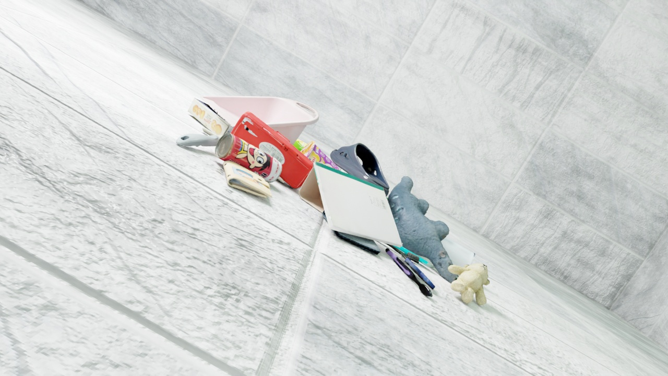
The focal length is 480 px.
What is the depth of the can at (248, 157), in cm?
94.9
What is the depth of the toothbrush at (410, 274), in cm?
90.7
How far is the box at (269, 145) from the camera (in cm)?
109.1
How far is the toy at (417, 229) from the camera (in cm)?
116.5
